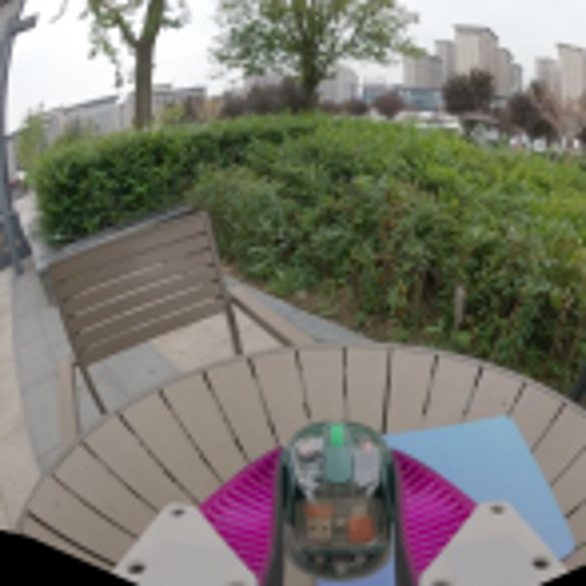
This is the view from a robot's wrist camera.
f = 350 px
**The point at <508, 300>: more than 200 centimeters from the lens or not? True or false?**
False

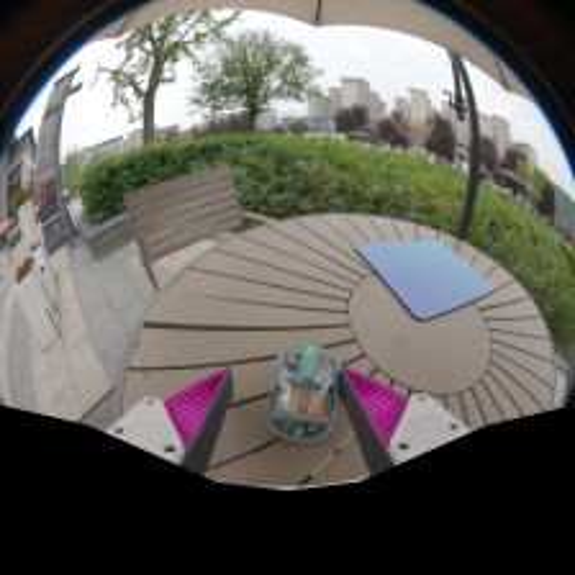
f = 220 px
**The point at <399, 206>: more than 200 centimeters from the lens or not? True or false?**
False

